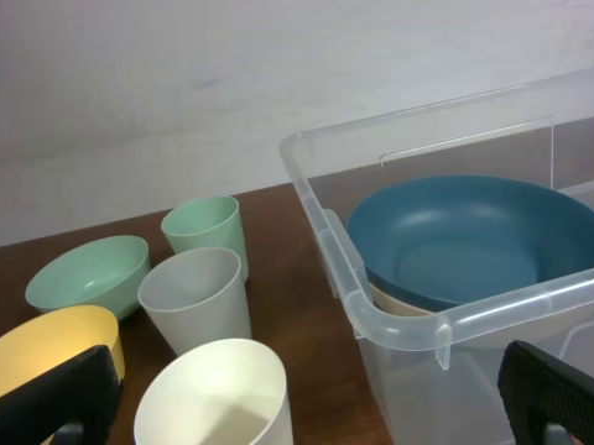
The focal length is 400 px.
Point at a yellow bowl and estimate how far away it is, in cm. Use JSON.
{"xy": [73, 328], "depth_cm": 34.0}
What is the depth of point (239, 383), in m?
0.247
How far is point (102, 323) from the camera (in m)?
0.335
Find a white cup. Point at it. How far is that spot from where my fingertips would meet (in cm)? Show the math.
Where the fingertips would meet: pixel (309, 365), depth ≈ 9.5 cm
White cup: pixel (192, 289), depth ≈ 33.1 cm
Forward = object depth - fingertip depth = 33.1 - 9.5 = 23.6 cm
Right of the fingertips ≈ -9.9 cm
Down from the fingertips ≈ 2.1 cm
Straight-line distance = sqrt(forward^2 + right^2 + down^2) = sqrt(23.6^2 + (-9.9)^2 + 2.1^2) = 25.7 cm
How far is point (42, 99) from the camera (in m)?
0.528
